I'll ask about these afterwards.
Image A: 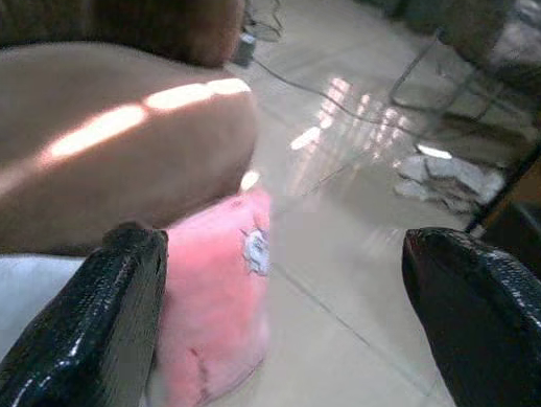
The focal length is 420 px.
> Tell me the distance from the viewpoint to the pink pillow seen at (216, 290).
0.676 metres
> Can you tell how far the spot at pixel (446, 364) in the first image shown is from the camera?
0.088 metres
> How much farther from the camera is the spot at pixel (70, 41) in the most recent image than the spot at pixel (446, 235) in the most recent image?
0.815 metres
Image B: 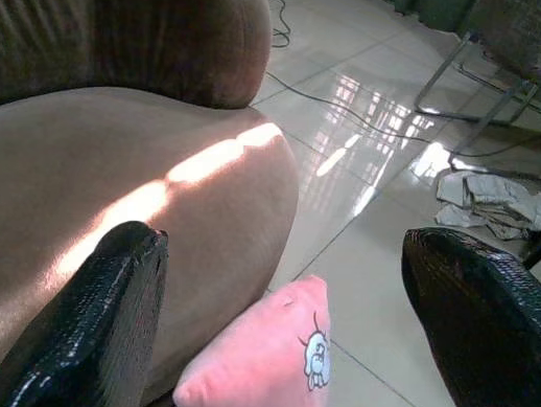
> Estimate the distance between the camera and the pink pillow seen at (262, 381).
0.509 metres
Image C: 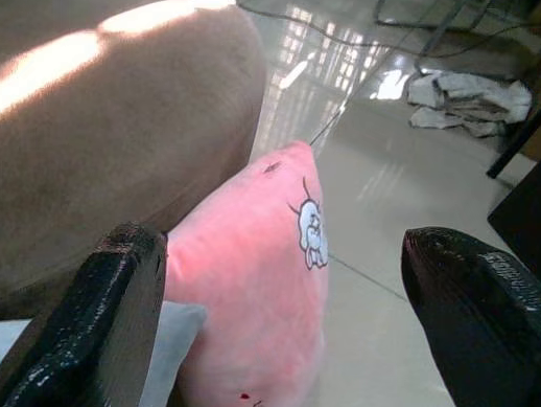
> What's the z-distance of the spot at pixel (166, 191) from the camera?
0.399 metres
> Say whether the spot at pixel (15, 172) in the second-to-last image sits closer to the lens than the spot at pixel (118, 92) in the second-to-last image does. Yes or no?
Yes
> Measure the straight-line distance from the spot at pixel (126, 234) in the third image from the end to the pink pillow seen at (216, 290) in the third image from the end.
0.609 metres
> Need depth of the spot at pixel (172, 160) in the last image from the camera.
0.405 metres
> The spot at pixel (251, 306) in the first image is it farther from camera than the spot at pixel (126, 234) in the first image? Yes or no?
Yes
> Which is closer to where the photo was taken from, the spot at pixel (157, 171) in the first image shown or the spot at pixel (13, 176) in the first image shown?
The spot at pixel (13, 176) in the first image shown
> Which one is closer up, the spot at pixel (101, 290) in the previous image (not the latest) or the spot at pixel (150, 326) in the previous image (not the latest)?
The spot at pixel (101, 290) in the previous image (not the latest)
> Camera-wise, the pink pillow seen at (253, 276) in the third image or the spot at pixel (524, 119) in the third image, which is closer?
The pink pillow seen at (253, 276) in the third image
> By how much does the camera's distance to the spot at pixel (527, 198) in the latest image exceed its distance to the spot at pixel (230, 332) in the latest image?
0.516 metres
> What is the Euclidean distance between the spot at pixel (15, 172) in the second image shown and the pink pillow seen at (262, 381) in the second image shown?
0.419 metres
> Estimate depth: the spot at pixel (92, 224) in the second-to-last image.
0.505 metres
